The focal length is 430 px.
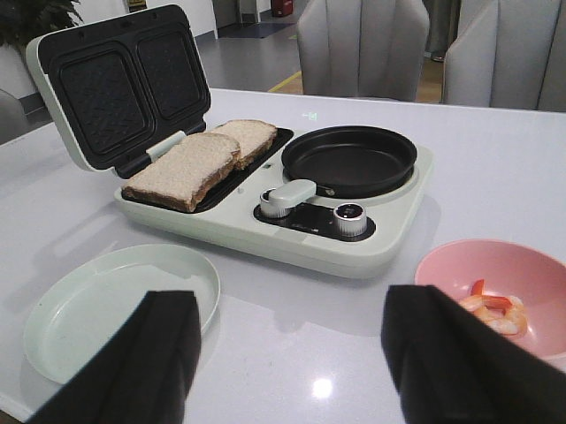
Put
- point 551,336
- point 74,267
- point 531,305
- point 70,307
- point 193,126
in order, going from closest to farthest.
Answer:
point 551,336 < point 531,305 < point 70,307 < point 74,267 < point 193,126

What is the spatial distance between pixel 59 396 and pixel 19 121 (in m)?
1.297

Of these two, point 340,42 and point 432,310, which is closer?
point 432,310

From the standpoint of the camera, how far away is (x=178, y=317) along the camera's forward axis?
0.318ft

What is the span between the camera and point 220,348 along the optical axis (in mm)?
394

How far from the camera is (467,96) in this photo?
1.177m

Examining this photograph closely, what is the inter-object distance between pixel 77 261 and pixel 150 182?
0.132 metres

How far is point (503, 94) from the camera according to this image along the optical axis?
1.187 m

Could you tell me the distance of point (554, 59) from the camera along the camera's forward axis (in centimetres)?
112.2

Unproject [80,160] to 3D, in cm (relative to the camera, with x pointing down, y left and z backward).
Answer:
(-5.0, 24.2, -52.9)

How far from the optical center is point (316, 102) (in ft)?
3.029

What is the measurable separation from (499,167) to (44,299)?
23.50 inches

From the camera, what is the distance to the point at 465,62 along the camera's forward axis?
114.9 centimetres

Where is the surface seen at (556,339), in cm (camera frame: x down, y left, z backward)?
(11.0, -21.9, -34.8)

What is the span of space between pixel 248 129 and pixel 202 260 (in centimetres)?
24.9

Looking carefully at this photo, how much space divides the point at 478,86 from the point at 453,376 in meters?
1.246

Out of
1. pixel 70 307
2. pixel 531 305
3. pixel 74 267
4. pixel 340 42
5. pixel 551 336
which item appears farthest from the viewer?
pixel 340 42

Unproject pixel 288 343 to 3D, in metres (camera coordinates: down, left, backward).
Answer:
(0.128, -0.007, -0.394)

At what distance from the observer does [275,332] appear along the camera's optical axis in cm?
40.5

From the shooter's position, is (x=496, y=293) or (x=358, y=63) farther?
(x=358, y=63)

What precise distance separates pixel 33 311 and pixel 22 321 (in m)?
0.038

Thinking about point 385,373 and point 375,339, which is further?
point 375,339

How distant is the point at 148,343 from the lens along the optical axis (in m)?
0.088
